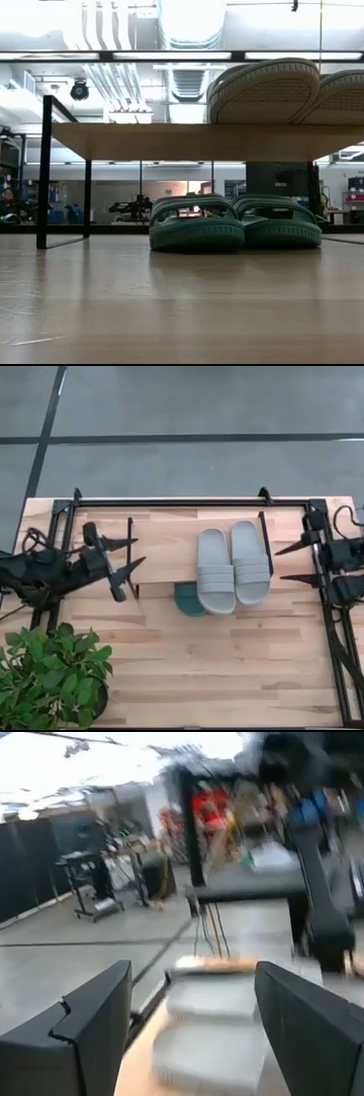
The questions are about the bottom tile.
Where's the grey slides @ (207, 1025) relative to the claw, left or right?
right
How far must the end effector move forward until its tips are level with the grey slides @ (207, 1025)? A rough figure will do. Spell it out.
twenty-two centimetres
In the gripper's frame of reference, is the grey slides @ (207, 1025) up or down from the jaws' axis, and how much? A rough figure will do. Spell it out.
down: twenty centimetres
